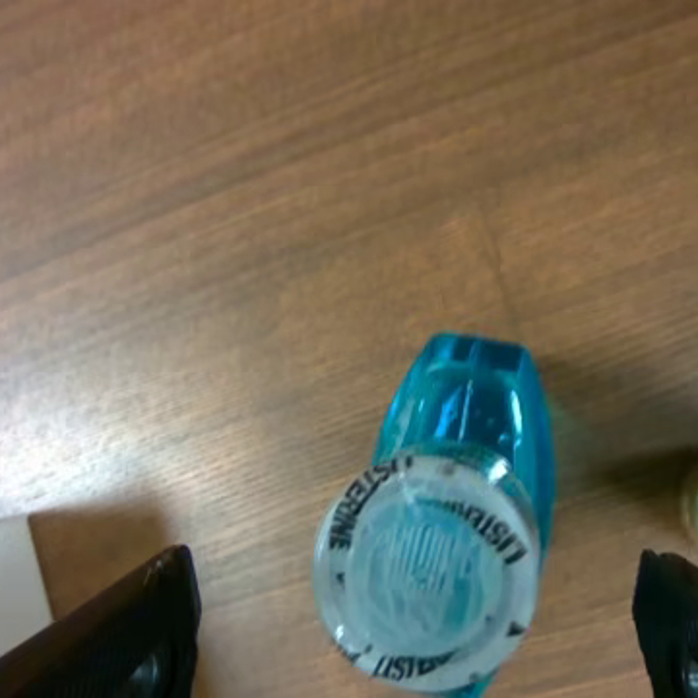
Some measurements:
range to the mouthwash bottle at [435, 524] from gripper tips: 0.8 centimeters
